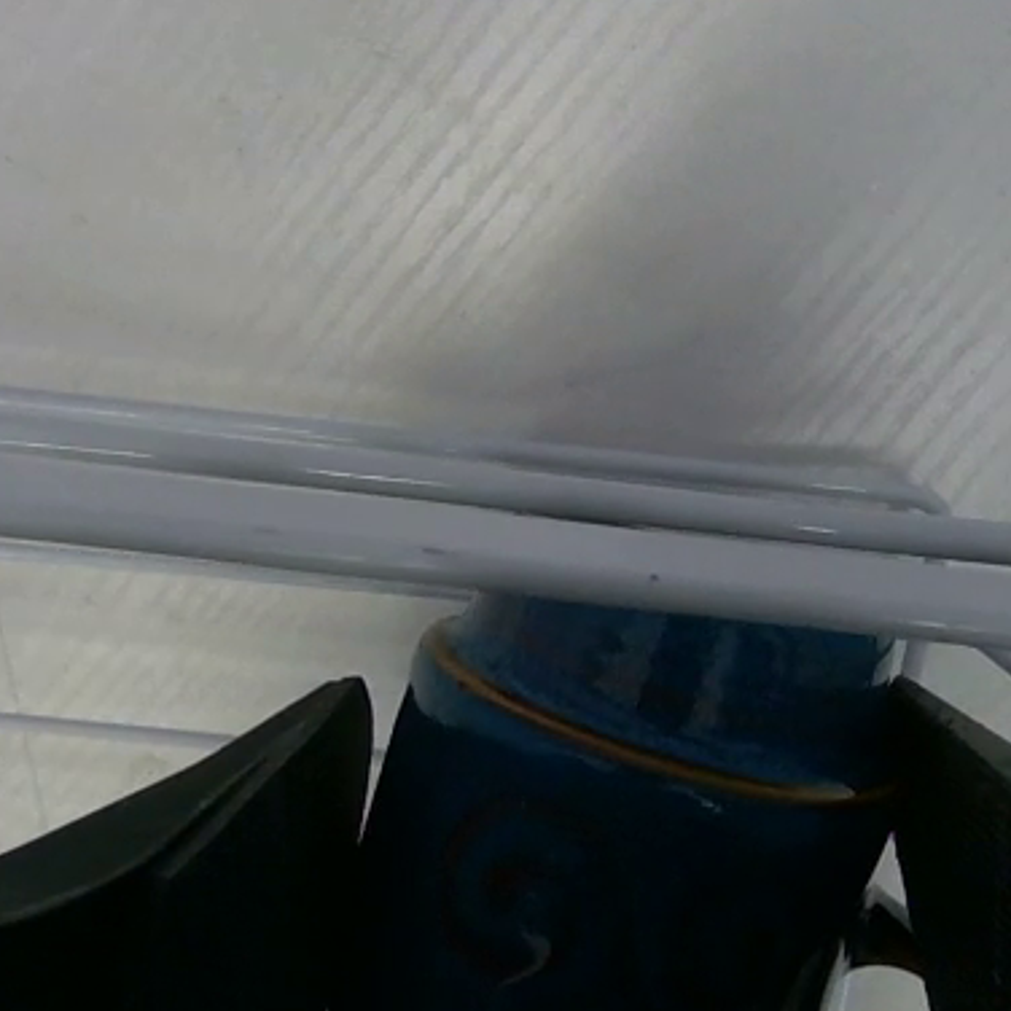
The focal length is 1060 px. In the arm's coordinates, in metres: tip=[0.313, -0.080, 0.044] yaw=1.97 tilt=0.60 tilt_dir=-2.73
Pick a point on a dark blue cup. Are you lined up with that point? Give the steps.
Dark blue cup: at (627, 816)
Where the gripper would land if it went straight down: (619, 684)
Gap right in the image ~ 0.002 m
Gap up in the image ~ 0.002 m
Image right, in the arm's axes = (cos(yaw), sin(yaw)) = (cos(1.97), sin(1.97)) = (-0.389, 0.921)
Image up, in the arm's axes = (-sin(yaw), cos(yaw)) = (-0.921, -0.389)
Move = gap right * image right + gap up * image up = 0.002 * (-0.389, 0.921) + 0.002 * (-0.921, -0.389) = (-0.003, 0.001) m
Goal = tip + move = (0.313, -0.080) + (-0.003, 0.001) = (0.310, -0.079) m
Distance to move = sqrt((-0.003)**2 + 0.001**2) = 0.003 m
Lined up (within 0.02 m)? 0.003 < 0.02, so yes
